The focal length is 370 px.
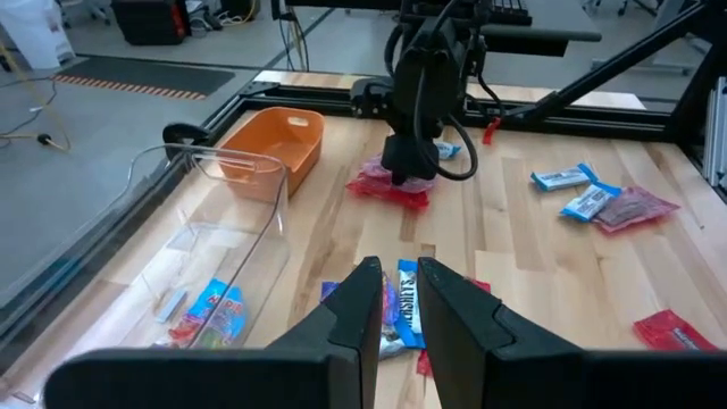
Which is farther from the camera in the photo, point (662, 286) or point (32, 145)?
point (32, 145)

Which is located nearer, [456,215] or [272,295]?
[272,295]

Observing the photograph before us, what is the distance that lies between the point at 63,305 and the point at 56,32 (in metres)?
4.041

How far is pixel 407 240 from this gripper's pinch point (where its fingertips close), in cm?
32.2

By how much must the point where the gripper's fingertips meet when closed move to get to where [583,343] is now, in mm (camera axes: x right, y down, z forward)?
(186, 104, 221)

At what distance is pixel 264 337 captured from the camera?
0.340 m

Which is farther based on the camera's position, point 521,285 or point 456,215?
point 456,215

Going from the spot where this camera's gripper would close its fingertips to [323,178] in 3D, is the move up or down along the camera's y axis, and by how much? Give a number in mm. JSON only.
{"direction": "up", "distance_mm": 60}

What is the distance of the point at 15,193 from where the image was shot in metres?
1.918

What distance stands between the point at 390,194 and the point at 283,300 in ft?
0.637

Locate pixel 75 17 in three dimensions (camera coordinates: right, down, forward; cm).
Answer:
(-336.7, -220.1, 420.9)

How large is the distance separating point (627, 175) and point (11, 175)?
9.217 ft

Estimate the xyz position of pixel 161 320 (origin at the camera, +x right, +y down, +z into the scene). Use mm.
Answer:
(-198, 109, 353)

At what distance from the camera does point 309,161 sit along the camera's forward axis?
514 millimetres

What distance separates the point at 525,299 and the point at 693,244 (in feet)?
0.742

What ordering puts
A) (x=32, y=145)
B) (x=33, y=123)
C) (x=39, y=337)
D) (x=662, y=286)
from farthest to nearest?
(x=33, y=123), (x=32, y=145), (x=662, y=286), (x=39, y=337)

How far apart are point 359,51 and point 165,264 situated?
10.667 feet

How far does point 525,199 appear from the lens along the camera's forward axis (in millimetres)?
481

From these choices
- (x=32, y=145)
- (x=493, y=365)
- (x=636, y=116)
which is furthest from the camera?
(x=32, y=145)

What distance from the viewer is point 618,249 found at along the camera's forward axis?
0.414 metres

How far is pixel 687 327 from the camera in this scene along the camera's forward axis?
1.102ft

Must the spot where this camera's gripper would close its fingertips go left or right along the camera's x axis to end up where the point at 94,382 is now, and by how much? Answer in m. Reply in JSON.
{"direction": "left", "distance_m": 0.037}

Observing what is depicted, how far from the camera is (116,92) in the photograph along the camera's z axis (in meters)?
2.845

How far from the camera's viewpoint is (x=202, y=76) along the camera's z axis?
3037mm

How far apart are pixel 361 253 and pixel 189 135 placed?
0.350 m

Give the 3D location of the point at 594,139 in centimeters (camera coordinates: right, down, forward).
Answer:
(36.8, -11.1, 58.9)

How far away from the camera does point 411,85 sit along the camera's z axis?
329 mm
